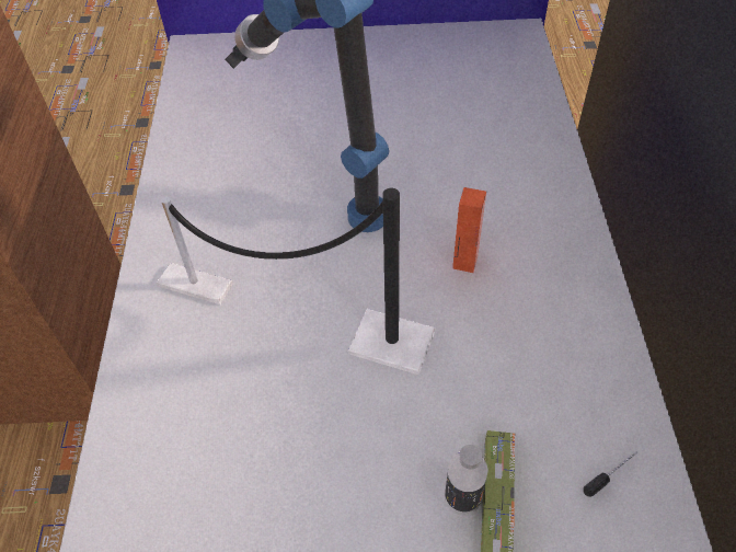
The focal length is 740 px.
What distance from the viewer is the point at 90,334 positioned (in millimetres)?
2122

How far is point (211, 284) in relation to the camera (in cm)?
135.9

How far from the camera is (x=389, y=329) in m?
1.233

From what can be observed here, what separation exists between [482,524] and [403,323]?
1.209ft

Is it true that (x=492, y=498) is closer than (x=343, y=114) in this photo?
Yes

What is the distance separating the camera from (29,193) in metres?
1.777

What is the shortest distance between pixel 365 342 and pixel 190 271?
34.4cm

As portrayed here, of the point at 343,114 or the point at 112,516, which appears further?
the point at 343,114

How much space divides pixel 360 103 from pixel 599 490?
0.714 m

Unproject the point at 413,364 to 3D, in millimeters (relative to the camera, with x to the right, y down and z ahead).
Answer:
(76, 148, 1241)

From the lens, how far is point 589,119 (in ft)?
6.809

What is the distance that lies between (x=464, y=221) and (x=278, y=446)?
48.8 centimetres

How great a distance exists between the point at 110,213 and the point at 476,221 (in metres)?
1.912

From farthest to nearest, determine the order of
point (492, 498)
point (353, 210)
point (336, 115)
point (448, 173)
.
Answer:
point (336, 115), point (448, 173), point (353, 210), point (492, 498)

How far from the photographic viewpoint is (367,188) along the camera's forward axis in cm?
137.0

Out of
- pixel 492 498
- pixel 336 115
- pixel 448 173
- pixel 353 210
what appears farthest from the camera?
pixel 336 115

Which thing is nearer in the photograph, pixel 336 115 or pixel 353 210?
pixel 353 210

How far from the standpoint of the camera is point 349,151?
1.300 m

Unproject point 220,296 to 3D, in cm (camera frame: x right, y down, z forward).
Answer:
(-26.7, 3.7, 134.1)

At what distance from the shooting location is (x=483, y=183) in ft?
4.986

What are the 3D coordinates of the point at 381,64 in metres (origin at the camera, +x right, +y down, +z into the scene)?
(0.033, -0.510, 1.778)

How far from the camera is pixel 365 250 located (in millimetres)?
1418

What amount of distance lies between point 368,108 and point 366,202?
0.211 m
